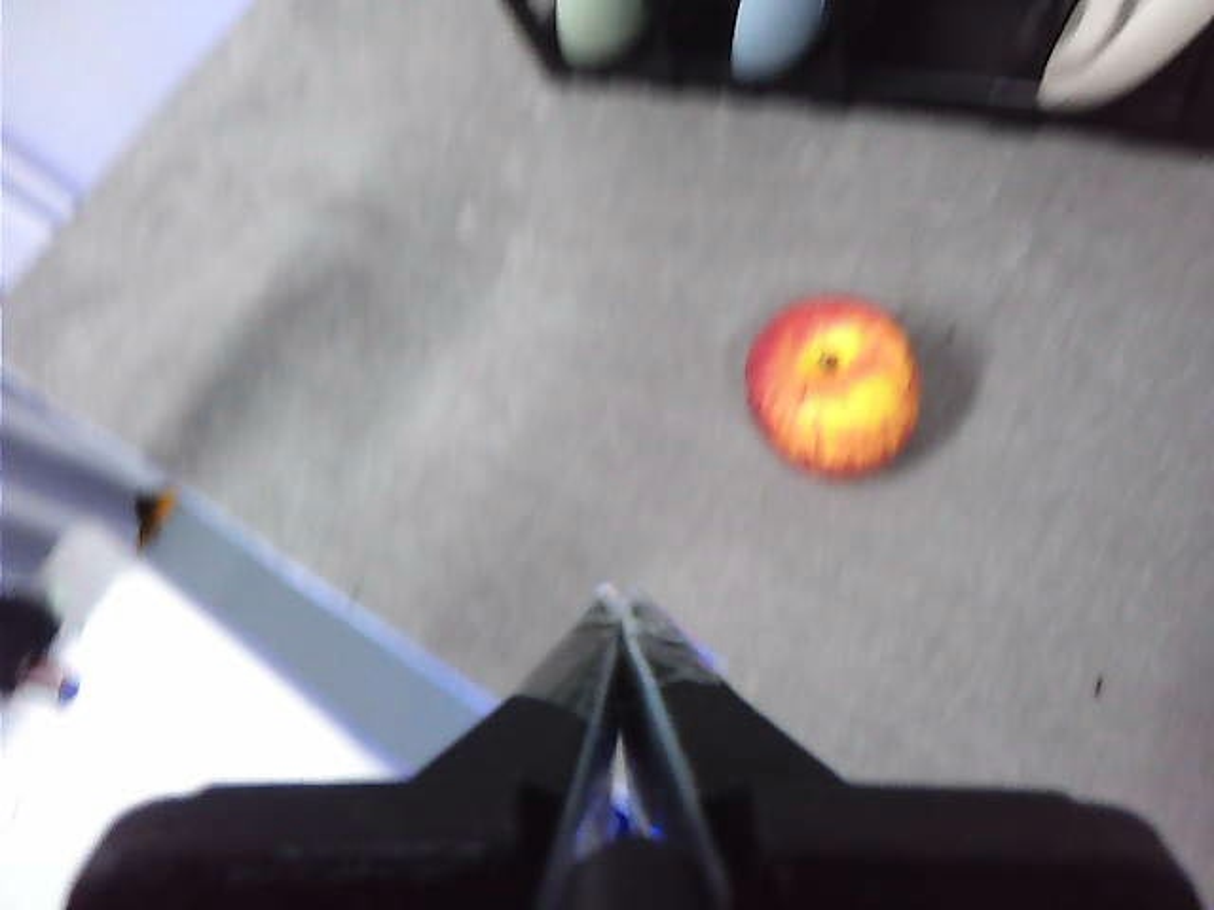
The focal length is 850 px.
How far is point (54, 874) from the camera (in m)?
0.454
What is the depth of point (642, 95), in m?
0.545
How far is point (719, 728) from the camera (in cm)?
9.0
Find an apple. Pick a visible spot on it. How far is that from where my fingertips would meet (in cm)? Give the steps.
Where the fingertips would meet: pixel (621, 617), depth ≈ 13.4 cm
Apple: pixel (831, 370), depth ≈ 34.0 cm
Forward = object depth − fingertip depth = 34.0 − 13.4 = 20.6 cm
Right of the fingertips ≈ 8.3 cm
Down from the fingertips ≈ -5.8 cm
Total distance = √(forward² + right² + down²) = √(20.6² + 8.3² + (-5.8)²) = 23.0 cm
